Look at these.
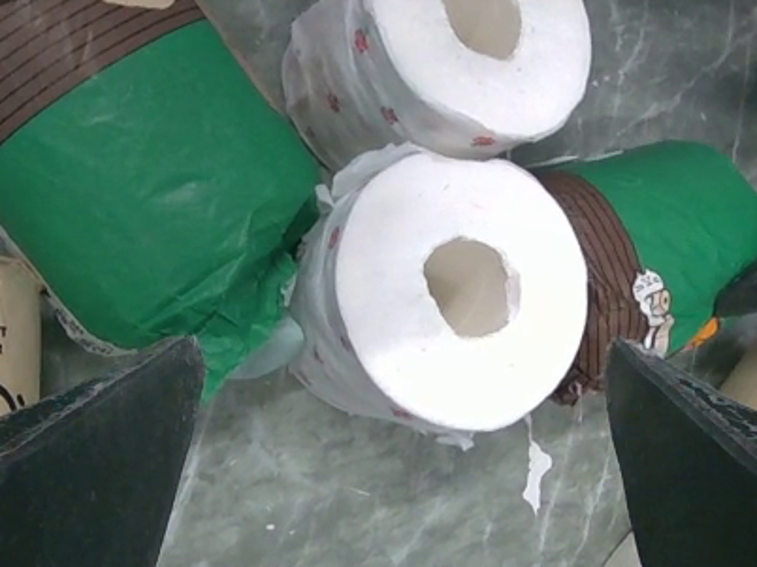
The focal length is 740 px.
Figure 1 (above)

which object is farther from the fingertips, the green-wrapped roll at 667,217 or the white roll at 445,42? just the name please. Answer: green-wrapped roll
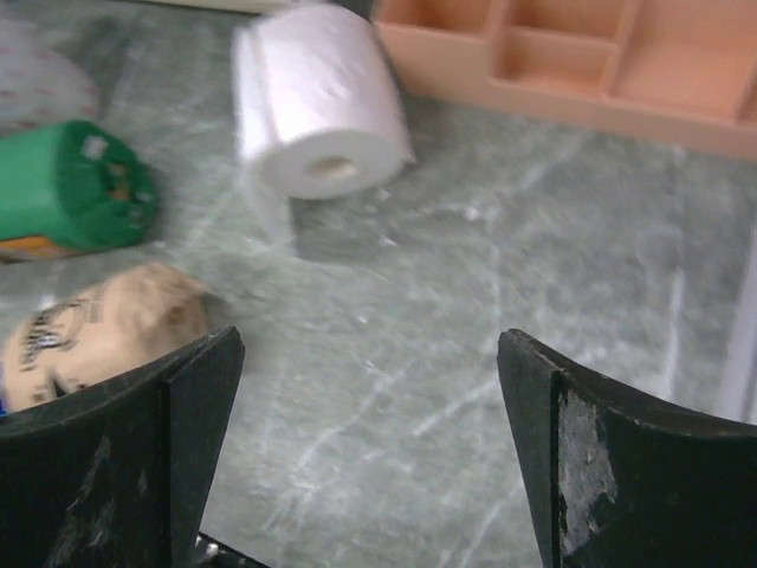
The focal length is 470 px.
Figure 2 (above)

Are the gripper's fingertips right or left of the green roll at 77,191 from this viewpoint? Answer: right
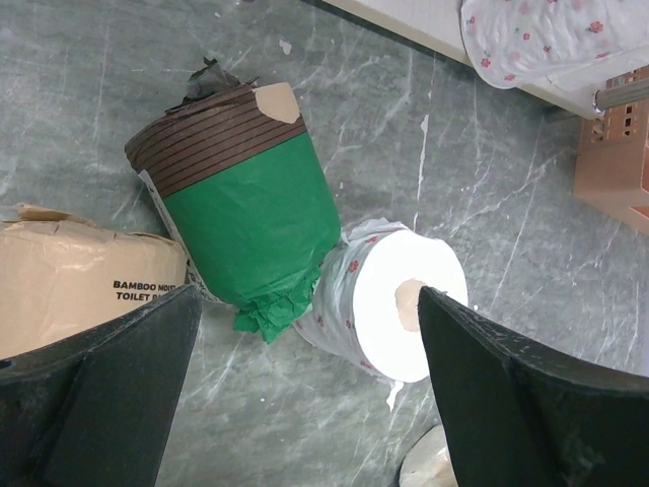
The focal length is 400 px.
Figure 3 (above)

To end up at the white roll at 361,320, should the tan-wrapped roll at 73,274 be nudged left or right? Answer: right
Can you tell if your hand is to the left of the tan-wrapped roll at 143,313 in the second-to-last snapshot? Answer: no
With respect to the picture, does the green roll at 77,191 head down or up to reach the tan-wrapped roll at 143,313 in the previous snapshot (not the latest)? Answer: down
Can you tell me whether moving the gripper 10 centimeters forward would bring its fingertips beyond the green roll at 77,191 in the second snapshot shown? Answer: no
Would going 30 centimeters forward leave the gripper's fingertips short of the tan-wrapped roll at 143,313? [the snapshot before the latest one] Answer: no
